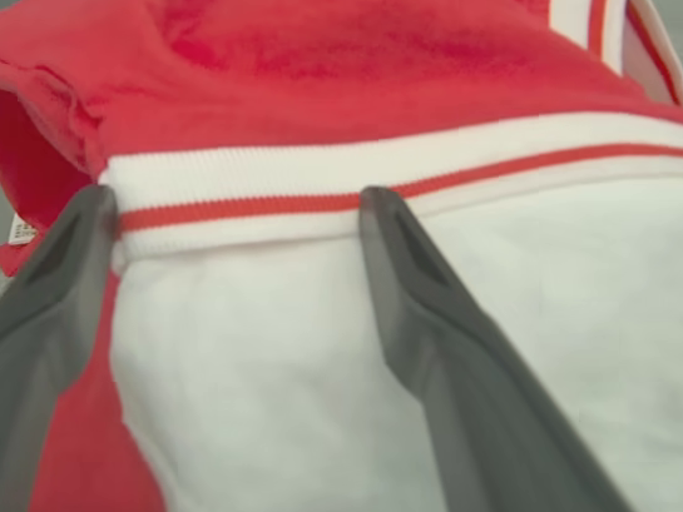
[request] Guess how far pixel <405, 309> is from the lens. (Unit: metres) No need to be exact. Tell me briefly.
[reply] Looks like 0.09 metres.
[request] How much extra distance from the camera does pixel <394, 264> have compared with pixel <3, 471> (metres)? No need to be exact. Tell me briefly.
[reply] 0.03 metres farther.
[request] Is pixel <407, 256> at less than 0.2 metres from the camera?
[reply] Yes
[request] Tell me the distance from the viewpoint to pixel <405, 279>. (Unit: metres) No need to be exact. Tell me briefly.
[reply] Looks like 0.09 metres.
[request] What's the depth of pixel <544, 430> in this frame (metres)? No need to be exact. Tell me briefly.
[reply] Looks like 0.07 metres.
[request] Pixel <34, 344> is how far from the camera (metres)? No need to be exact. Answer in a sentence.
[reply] The depth is 0.07 metres.
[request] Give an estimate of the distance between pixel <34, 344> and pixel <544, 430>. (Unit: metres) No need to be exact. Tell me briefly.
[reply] Straight line: 0.06 metres.
